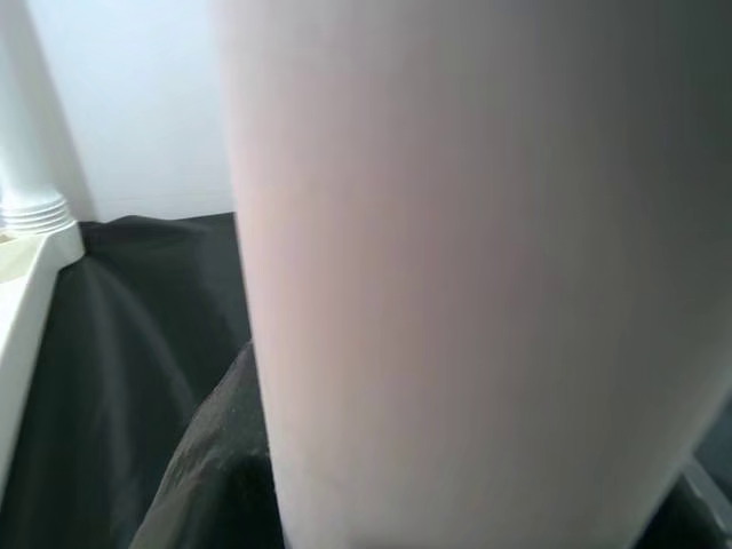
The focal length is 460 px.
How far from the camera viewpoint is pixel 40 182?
460 mm

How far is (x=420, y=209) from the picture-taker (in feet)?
0.14

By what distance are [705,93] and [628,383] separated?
0.097 feet

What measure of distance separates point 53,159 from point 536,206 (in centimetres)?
53.6

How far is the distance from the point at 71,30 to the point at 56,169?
0.13 m

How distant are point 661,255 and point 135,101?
50.8cm

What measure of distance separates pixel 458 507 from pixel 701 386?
32mm

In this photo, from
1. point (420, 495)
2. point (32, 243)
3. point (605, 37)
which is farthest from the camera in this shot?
point (32, 243)

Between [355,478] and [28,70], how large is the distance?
0.53 m

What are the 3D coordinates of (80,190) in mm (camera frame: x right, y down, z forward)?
(-289, -82, 469)

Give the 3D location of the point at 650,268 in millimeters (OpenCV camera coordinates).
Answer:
(28, 0, 45)

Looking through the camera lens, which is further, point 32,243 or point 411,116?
point 32,243

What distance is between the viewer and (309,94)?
4.3cm

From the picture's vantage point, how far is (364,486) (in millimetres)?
60

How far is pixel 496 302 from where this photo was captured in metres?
0.05

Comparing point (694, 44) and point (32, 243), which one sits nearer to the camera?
point (694, 44)

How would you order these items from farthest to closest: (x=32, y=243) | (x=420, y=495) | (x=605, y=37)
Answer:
1. (x=32, y=243)
2. (x=420, y=495)
3. (x=605, y=37)

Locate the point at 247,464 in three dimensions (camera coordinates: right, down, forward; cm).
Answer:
(-1.5, 2.5, 6.0)

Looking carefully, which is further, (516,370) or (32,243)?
(32,243)

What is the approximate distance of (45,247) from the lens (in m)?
0.41

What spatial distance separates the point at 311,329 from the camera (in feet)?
0.18

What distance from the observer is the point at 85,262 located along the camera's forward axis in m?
0.41

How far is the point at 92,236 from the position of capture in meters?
0.47
